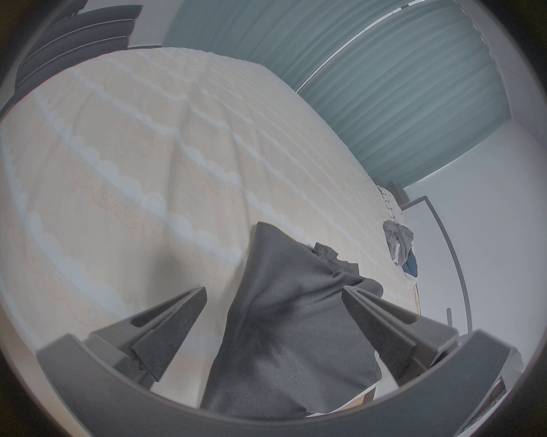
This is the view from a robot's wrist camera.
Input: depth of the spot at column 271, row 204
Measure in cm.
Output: approx. 18.9 cm
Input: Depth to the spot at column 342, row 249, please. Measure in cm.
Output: approx. 27.1 cm
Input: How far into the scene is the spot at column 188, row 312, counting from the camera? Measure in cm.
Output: approx. 6.8 cm
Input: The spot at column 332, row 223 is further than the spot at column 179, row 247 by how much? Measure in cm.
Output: approx. 18.2 cm
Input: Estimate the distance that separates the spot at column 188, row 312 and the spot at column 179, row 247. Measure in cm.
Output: approx. 5.2 cm
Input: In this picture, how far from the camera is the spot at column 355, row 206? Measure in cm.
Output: approx. 44.3 cm
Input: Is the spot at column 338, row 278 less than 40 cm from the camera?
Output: yes
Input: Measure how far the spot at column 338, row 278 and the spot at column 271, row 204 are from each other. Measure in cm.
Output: approx. 13.0 cm
